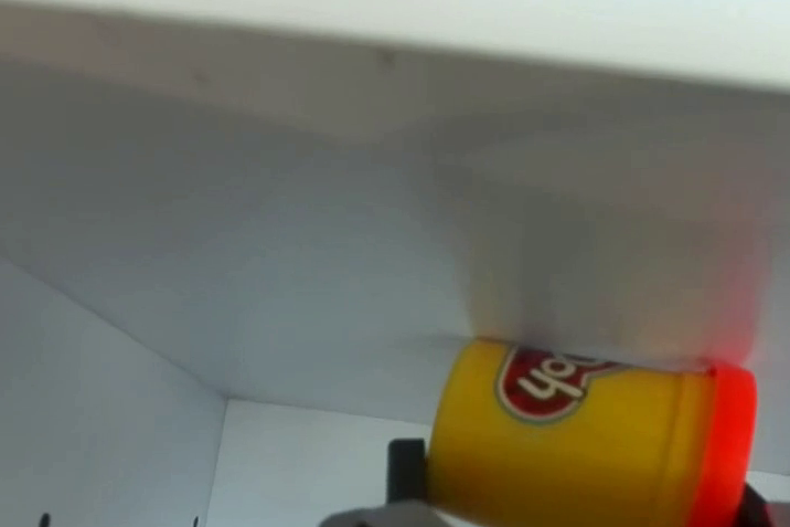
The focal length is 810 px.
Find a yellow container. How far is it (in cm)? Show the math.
Pixel: (590, 450)
Opposite edges: (435, 418), (739, 501)
Size in pixels = √((739 - 435)² + (501 - 418)²) = 315 px
Real size ≈ 5.6 cm
Distance = focal length × real size / size in pixels = 810 × 5.6 / 315 = 14.4 cm
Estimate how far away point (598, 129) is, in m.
0.079
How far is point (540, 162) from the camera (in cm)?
8.8
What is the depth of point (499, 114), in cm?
7.9
